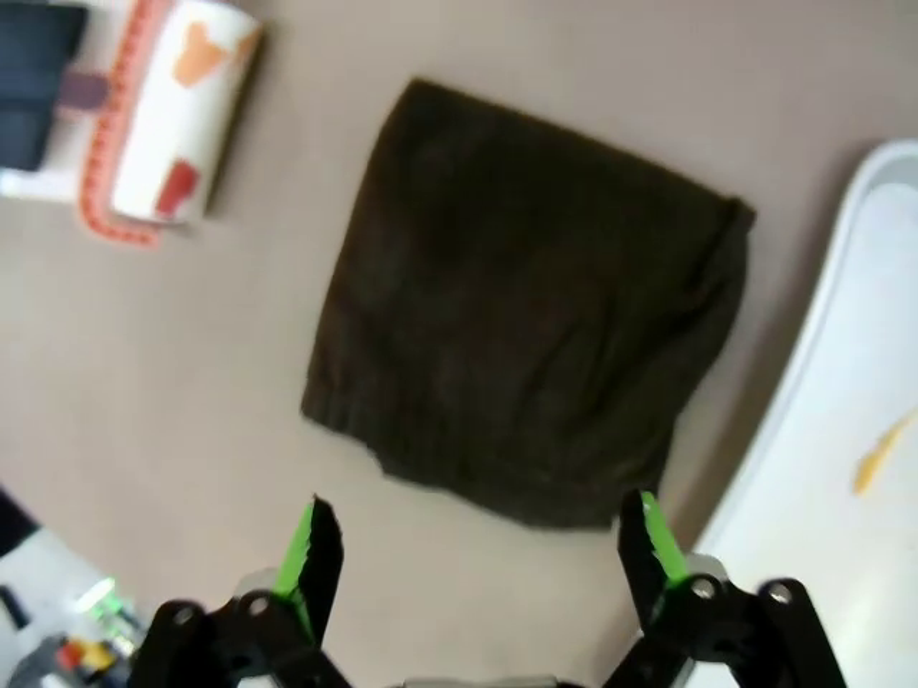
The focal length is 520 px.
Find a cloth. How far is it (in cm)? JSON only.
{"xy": [537, 287], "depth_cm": 20.5}
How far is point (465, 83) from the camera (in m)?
0.209
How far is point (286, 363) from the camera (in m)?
0.256
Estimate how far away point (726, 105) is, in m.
0.184
